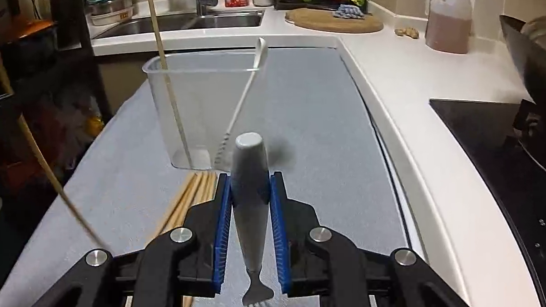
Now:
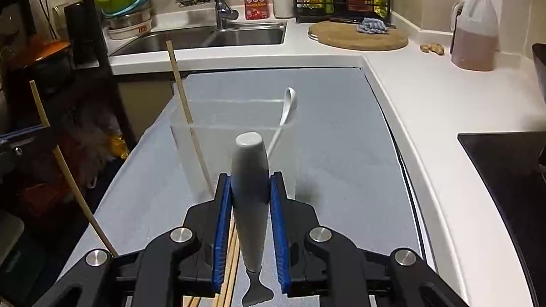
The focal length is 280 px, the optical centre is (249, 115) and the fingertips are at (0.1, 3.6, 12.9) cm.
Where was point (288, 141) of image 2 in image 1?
[258, 98]
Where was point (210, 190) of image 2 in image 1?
[187, 155]
